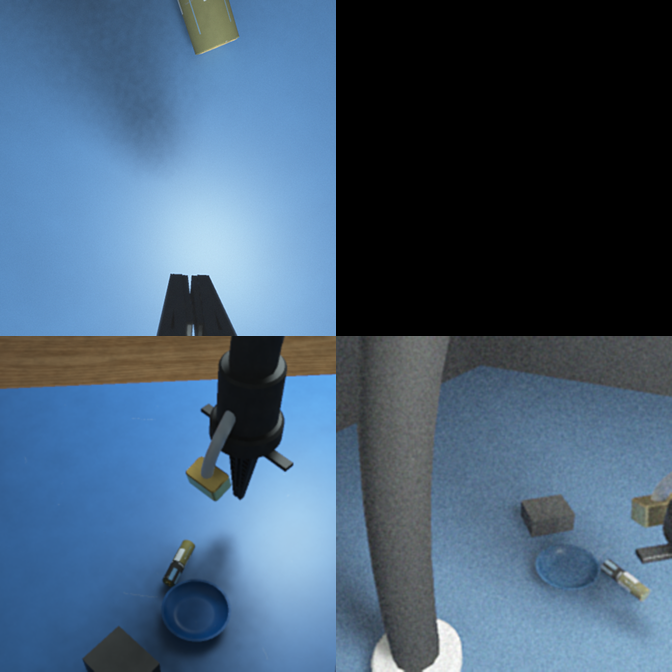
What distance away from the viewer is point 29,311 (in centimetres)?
16.3

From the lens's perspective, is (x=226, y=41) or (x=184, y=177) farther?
(x=184, y=177)

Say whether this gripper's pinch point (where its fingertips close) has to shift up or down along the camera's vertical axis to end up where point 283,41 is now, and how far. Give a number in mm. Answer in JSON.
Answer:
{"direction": "up", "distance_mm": 94}

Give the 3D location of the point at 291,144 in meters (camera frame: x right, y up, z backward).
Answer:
(0.059, 0.011, -0.140)

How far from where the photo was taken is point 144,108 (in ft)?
0.437

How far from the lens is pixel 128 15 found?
122 mm

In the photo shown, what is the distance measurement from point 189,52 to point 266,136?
52mm

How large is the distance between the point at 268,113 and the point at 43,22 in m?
0.105

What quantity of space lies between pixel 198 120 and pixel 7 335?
160mm

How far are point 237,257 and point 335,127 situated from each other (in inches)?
3.19

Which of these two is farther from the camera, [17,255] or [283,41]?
[17,255]

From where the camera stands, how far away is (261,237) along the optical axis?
0.154 meters

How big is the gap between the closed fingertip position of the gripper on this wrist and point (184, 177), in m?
0.056

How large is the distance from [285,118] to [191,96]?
1.78 inches

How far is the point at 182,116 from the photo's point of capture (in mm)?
135

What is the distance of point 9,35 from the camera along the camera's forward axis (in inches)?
4.84

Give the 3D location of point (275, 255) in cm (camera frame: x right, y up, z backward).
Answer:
(5.8, -4.7, -15.7)

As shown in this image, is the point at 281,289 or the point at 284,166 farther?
the point at 281,289

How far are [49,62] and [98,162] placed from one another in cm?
4.8

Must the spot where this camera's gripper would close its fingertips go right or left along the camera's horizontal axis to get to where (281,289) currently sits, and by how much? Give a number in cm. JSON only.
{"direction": "right", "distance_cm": 5.6}

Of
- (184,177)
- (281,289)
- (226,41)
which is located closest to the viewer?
(226,41)

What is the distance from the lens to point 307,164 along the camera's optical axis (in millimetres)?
143

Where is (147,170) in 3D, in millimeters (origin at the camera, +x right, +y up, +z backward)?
(-10, -1, -142)

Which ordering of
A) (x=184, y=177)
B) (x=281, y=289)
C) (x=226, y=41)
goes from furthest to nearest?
1. (x=281, y=289)
2. (x=184, y=177)
3. (x=226, y=41)

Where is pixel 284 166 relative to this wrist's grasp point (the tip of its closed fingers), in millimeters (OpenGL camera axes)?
(50, 40, -43)

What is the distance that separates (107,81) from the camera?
0.129 m

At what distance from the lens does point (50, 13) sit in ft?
0.398
